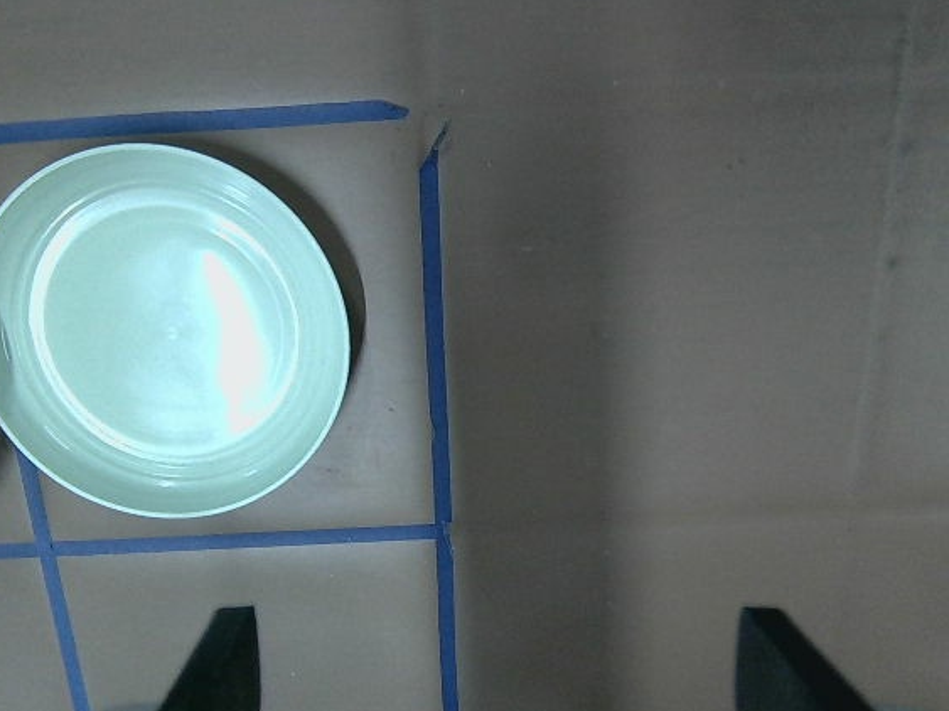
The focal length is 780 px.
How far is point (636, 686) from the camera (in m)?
0.49
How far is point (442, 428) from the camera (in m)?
0.44
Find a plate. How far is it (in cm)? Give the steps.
Pixel: (159, 320)
Edge pixels: (157, 145), (157, 516)
Span in pixels = 516 - 145 = 371 px
True span ≈ 19.8 cm
Distance = focal length * true span / span in pixels = 780 * 19.8 / 371 = 41.6 cm
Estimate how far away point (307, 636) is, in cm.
47.8
